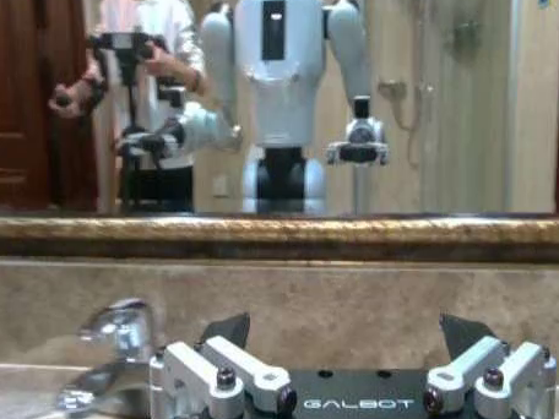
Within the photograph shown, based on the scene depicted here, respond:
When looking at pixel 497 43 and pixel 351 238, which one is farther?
pixel 497 43

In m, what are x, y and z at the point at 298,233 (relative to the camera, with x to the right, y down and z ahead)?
(0.027, 0.023, 0.526)

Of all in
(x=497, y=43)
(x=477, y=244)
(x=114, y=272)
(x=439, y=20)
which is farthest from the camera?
(x=439, y=20)

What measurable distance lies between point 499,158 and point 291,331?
1.825m

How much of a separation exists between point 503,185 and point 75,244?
1.926m

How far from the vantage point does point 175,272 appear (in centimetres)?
58.0

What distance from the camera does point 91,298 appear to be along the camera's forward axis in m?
0.611

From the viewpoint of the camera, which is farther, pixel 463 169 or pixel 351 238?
pixel 463 169

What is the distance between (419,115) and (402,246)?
2291mm

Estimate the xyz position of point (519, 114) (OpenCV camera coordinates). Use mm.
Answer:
(1122, -334, 1728)

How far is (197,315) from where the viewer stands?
1.915ft

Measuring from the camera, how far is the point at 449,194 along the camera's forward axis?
8.189 ft

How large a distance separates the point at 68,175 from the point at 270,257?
75.08 inches

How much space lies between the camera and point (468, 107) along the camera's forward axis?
237.5 cm

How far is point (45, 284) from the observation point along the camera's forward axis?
0.621 metres

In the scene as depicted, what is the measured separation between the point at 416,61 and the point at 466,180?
2.233ft

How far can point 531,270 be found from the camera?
48.3 cm

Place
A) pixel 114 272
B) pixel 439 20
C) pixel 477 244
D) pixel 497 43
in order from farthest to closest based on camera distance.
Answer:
pixel 439 20
pixel 497 43
pixel 114 272
pixel 477 244

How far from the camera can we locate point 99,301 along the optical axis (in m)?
0.609

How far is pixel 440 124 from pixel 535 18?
83.8 cm

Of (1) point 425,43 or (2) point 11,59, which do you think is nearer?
(2) point 11,59

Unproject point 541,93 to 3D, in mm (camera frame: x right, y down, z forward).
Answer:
(1187, -394, 1658)

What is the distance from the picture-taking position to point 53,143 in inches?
82.91
